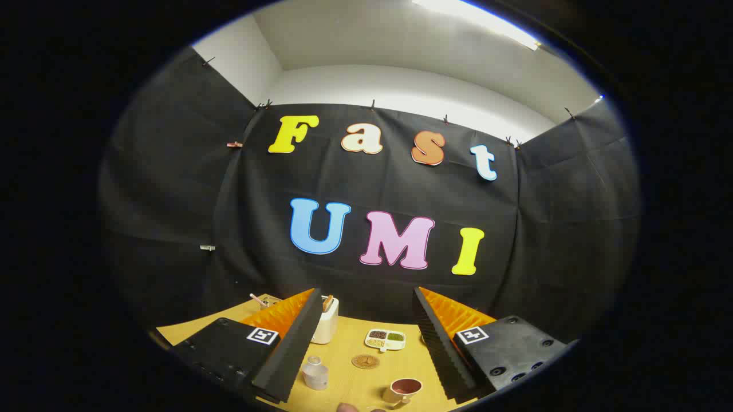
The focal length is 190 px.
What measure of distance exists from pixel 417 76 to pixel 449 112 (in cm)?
54.9

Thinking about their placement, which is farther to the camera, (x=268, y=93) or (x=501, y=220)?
(x=268, y=93)

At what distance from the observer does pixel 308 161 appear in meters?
0.945

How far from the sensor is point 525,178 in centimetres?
95.4

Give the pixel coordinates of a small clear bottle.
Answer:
(315, 373)

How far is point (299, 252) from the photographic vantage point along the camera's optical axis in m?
0.860

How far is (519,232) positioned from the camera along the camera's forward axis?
3.022 ft

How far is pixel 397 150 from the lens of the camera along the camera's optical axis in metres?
0.980

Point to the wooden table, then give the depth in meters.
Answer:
[349, 343], 0.508 meters

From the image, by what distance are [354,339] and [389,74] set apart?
2.006 meters

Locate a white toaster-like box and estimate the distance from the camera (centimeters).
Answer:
(326, 322), 49.1 centimeters

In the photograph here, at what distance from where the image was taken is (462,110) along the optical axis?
1.123 m

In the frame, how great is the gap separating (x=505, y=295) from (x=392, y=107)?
1605mm

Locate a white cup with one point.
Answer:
(405, 389)

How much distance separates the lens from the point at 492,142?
3.462ft

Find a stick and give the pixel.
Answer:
(254, 296)

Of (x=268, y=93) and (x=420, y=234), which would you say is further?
(x=268, y=93)

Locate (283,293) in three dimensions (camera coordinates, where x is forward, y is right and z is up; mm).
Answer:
(819, -465, -478)

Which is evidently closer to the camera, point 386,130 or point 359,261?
point 359,261

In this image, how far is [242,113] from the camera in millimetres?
909

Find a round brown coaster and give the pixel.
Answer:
(365, 361)

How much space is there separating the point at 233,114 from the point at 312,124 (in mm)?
616

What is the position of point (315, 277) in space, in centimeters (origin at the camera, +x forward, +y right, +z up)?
(84.3, -27.6, -35.9)
